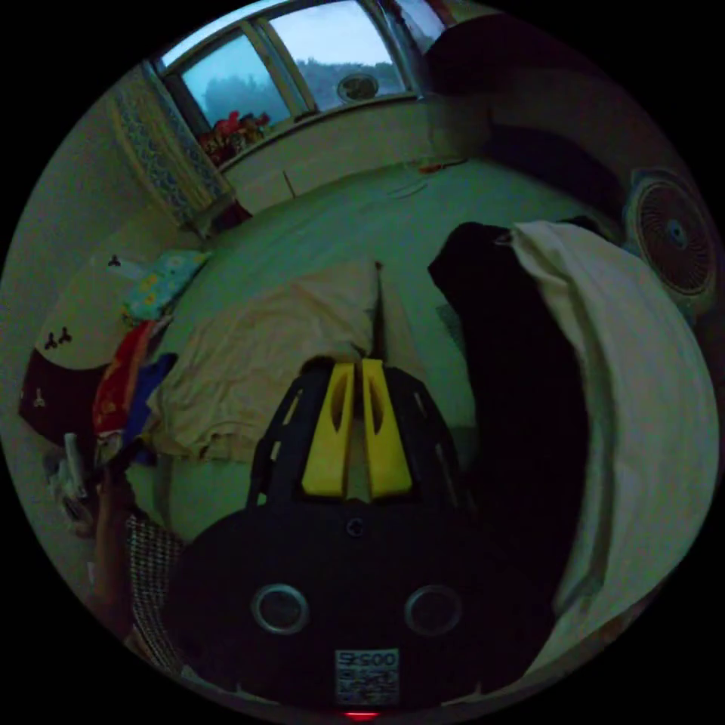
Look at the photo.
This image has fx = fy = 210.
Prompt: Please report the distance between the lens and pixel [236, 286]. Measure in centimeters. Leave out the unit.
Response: 74.8

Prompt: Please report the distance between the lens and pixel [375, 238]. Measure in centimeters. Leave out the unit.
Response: 59.3

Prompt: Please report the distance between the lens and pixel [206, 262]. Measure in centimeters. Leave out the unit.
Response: 127.3

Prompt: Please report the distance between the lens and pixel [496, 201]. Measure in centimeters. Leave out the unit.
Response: 54.3

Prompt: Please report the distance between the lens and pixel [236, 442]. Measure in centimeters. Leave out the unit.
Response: 38.6

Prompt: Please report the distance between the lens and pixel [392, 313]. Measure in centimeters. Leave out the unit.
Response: 40.5

